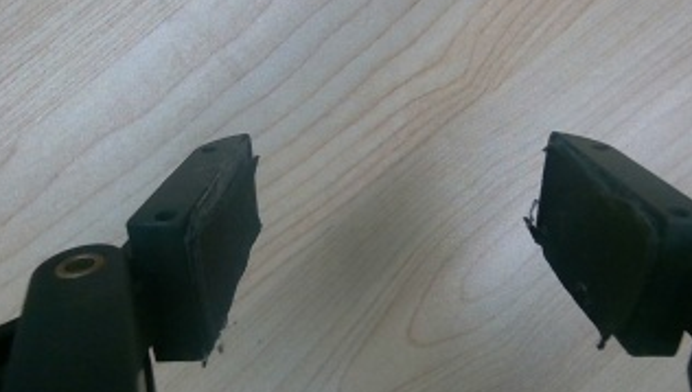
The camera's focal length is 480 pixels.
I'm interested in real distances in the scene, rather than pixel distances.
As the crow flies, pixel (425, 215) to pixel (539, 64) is 2.5 inches.
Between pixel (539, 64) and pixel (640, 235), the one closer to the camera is pixel (640, 235).
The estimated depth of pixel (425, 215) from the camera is 6.1 inches.
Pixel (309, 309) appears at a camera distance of 6.1 inches.
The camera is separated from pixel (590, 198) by 3.4 inches.
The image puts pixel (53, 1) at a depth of 6.3 inches.
